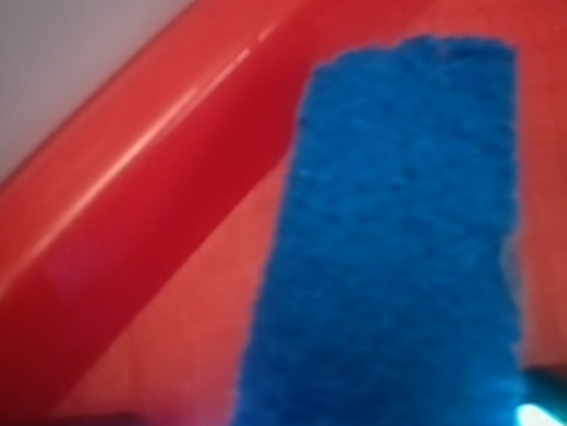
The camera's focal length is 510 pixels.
Q1. Could you estimate how far pixel 98,139 is from the camera? Roughly is fine. Reply in plain English.
A1. Approximately 67 millimetres.

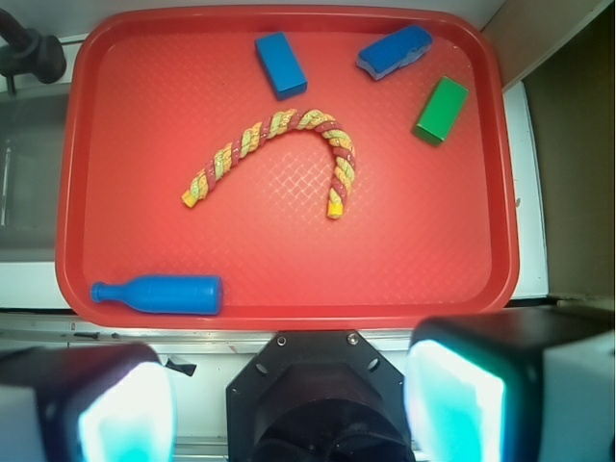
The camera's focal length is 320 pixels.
Q2. Could you estimate how far pixel 419,120 is from the camera? Roughly is fine. Reply in plain English.
A2. Approximately 290 millimetres.

